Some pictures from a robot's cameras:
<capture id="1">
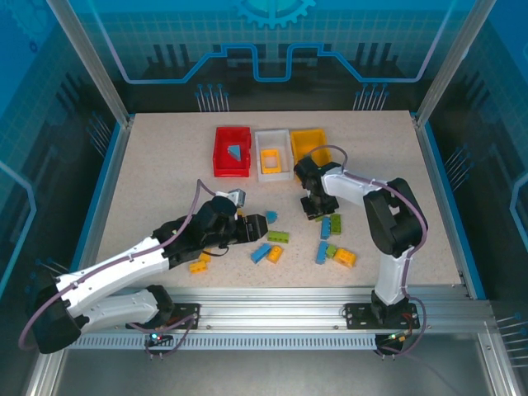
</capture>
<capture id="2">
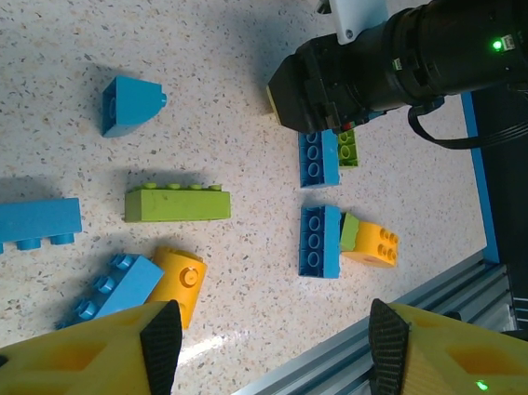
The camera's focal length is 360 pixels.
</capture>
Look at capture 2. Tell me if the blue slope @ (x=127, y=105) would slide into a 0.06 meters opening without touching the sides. Yes.
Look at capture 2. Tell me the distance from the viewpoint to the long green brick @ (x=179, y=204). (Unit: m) 0.232 meters.
